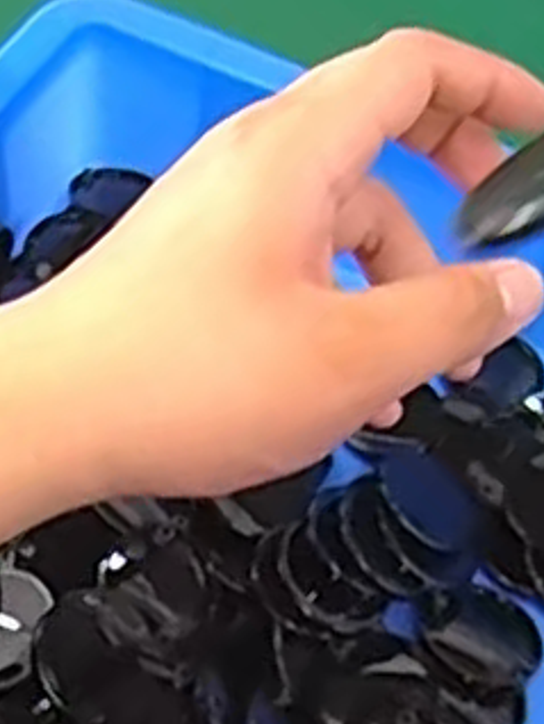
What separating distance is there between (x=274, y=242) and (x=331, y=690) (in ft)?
0.641

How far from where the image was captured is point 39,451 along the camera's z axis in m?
0.287

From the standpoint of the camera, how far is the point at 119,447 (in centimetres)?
29.1

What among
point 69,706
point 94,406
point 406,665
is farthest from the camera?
point 406,665

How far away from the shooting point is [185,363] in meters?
0.288

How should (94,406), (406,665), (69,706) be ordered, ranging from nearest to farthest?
(94,406) → (69,706) → (406,665)

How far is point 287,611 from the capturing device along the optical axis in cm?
43.3

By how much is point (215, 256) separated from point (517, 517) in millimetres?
213

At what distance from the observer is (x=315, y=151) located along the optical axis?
11.97 inches

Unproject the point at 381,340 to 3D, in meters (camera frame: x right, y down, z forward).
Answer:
(0.023, -0.005, 0.293)

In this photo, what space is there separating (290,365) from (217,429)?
2.1cm

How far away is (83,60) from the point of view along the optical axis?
0.500 m

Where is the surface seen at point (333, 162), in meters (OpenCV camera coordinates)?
(0.014, -0.045, 0.304)

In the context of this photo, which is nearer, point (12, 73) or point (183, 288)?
point (183, 288)

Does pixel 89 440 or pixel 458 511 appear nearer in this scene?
pixel 89 440

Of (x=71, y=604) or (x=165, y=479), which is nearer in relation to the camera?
(x=165, y=479)

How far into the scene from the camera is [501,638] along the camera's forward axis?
1.448ft

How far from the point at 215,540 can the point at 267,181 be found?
17.2cm

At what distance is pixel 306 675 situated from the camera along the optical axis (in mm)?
430

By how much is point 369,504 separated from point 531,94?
161 mm

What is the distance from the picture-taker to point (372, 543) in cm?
44.8

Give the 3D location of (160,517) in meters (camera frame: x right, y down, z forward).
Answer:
(-0.035, 0.048, 0.424)

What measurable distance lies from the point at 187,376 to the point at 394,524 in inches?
7.08
